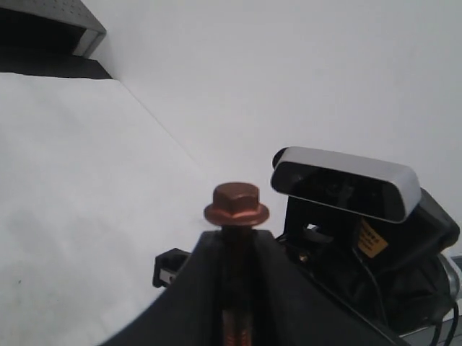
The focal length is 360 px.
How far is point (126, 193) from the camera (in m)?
0.56
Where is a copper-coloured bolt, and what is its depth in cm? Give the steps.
Pixel: (236, 205)
Opposite edges: (236, 182), (236, 225)
Size in pixels = 225 - 182 = 43 px
True size: about 1.3 cm
Depth = focal length * true size / size in pixels = 360 * 1.3 / 43 = 10.9 cm
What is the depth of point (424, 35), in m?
0.57
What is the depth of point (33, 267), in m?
0.37
